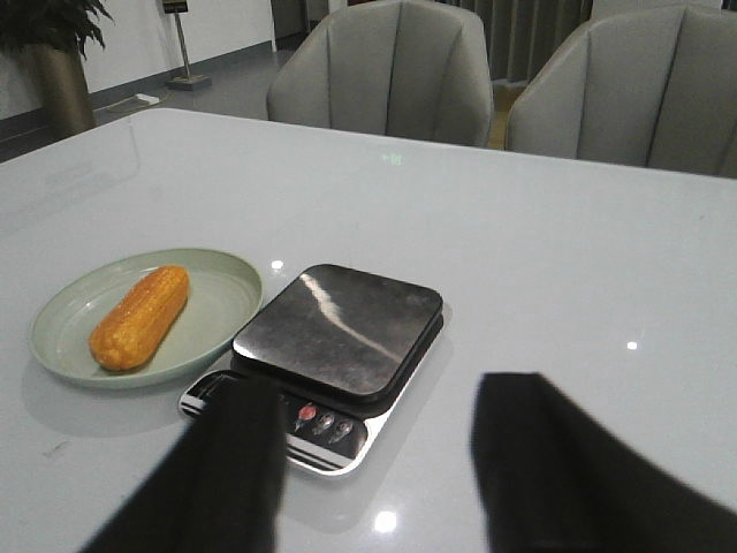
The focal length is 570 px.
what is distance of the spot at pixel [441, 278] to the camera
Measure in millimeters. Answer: 586 millimeters.
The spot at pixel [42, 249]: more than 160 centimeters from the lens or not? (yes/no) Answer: No.
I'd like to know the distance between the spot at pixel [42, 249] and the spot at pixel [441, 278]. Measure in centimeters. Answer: 46.6 centimeters.
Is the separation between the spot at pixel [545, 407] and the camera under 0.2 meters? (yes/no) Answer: Yes.
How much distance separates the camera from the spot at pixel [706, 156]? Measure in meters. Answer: 1.003 meters.
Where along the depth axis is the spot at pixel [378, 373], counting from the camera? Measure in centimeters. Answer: 41.0 centimeters.
